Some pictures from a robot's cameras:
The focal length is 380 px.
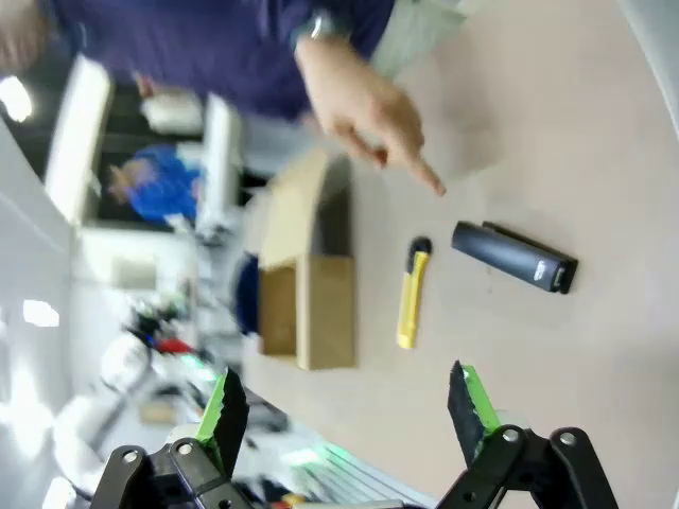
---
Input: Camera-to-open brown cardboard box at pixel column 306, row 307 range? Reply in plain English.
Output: That's 58 cm.
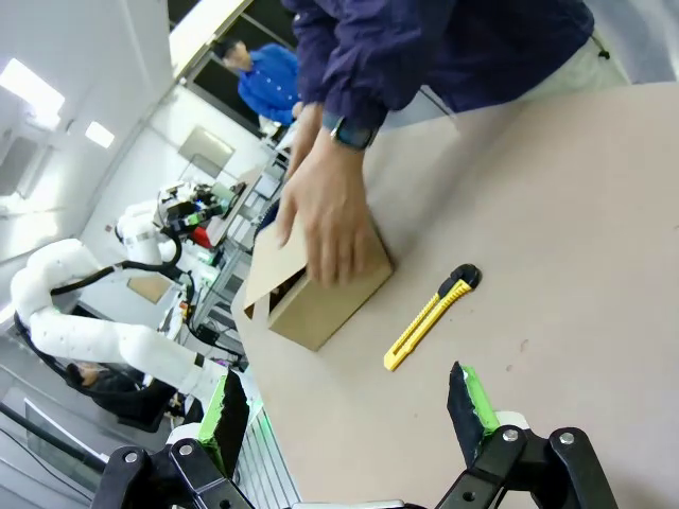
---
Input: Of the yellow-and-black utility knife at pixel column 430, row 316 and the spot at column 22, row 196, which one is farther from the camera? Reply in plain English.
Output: Probably the spot at column 22, row 196.
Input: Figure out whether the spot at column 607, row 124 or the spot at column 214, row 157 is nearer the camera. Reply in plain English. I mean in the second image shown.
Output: The spot at column 607, row 124, by the look of it.
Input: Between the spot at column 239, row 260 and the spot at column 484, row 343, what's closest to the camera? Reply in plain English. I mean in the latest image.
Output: Should be the spot at column 484, row 343.
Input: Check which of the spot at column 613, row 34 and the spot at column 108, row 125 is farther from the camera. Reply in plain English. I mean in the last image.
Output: That's the spot at column 108, row 125.
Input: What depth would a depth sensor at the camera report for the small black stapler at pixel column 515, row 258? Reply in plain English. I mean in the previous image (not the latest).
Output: 32 cm.
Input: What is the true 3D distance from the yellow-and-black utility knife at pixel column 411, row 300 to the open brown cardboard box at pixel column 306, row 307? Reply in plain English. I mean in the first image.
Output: It comes to 17 cm.
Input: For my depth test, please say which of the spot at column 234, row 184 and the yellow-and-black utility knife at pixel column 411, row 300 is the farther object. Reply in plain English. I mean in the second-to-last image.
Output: the spot at column 234, row 184
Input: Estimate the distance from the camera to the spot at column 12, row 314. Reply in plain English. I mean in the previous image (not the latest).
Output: Approximately 266 cm.
